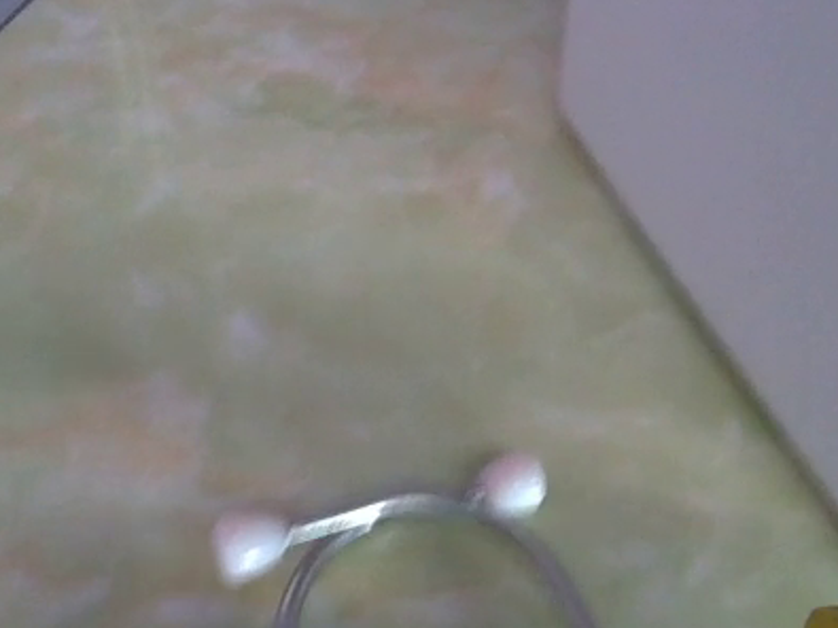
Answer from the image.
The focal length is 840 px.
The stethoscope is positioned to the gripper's right.
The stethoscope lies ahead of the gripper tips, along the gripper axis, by 7 cm.
